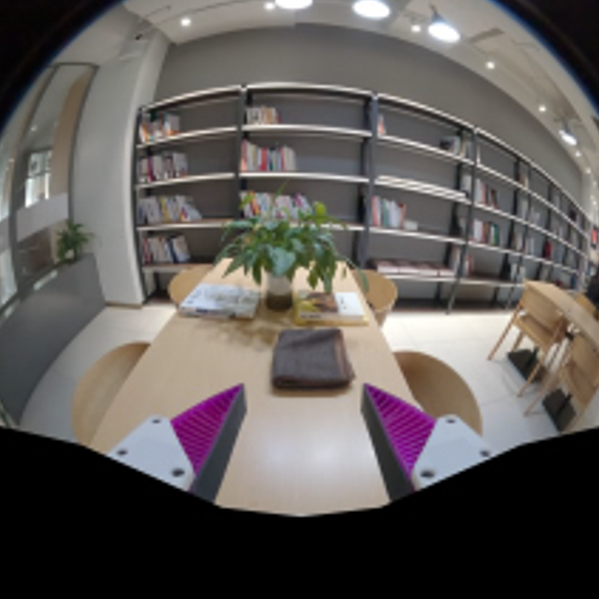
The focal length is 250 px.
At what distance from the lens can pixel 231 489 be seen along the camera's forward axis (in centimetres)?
29.8

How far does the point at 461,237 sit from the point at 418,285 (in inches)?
29.21

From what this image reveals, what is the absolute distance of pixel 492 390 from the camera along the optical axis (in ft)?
4.361

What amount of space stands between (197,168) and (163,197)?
416mm

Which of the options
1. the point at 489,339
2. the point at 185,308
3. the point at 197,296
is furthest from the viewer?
the point at 489,339

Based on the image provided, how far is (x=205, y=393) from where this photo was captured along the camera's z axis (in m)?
0.491

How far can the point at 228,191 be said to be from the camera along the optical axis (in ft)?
6.842

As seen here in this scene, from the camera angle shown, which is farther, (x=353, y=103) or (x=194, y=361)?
(x=353, y=103)

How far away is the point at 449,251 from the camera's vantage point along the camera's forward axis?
233.3 cm

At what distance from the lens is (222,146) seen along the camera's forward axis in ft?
6.122

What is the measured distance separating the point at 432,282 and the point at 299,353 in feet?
8.241

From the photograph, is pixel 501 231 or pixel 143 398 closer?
pixel 143 398

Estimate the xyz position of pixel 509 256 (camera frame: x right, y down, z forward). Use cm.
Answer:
(274.6, -52.8, 231.1)

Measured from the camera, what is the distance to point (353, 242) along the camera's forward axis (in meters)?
2.331

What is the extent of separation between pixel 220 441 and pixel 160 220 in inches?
96.74

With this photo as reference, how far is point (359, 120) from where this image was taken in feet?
5.821

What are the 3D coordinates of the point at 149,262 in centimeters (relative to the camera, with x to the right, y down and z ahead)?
(-156.7, -37.2, 222.5)

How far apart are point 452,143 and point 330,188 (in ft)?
4.421

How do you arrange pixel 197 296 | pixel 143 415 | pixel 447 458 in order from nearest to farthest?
pixel 447 458 → pixel 143 415 → pixel 197 296

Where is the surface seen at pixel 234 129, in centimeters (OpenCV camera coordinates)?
(-52.3, -134.5, 157.9)

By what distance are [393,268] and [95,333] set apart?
2.959 meters

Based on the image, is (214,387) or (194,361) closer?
(214,387)

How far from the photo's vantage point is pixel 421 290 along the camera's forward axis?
2.595 m
